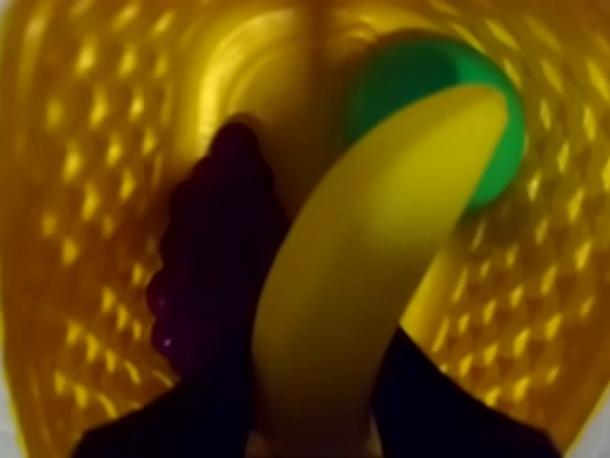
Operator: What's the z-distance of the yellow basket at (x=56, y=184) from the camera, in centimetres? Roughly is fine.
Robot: 11 cm
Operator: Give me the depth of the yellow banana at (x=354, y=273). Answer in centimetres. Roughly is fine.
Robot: 9 cm
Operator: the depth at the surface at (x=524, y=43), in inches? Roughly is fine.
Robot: 6 in
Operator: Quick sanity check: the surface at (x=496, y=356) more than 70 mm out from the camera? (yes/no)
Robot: yes
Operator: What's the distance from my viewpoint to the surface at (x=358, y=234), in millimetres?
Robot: 88 mm
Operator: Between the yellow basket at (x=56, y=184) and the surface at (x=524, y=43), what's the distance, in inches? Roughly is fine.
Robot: 6 in
